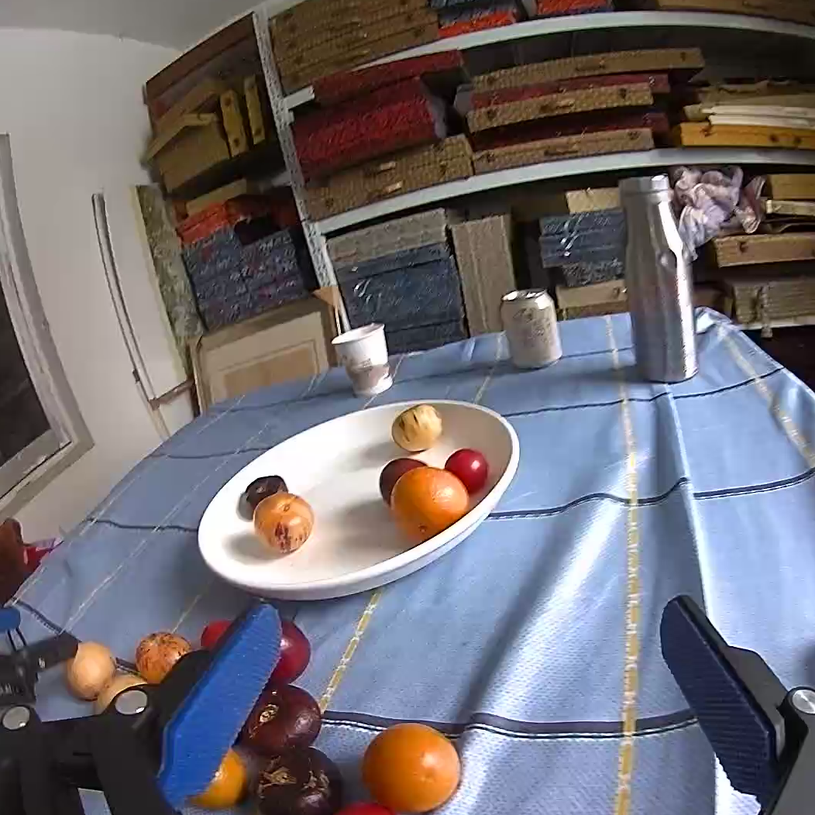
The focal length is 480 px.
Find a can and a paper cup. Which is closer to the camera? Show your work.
Can: pixel (527, 311), depth ≈ 53.3 cm
Paper cup: pixel (363, 346), depth ≈ 59.7 cm
Depths: 53.3 < 59.7
Closer to the camera: can
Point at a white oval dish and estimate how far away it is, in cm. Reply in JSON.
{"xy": [355, 549], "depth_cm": 31.4}
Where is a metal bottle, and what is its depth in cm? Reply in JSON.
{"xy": [656, 263], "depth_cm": 40.6}
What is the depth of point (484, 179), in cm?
119.2
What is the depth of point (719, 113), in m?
0.919
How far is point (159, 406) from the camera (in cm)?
144.9
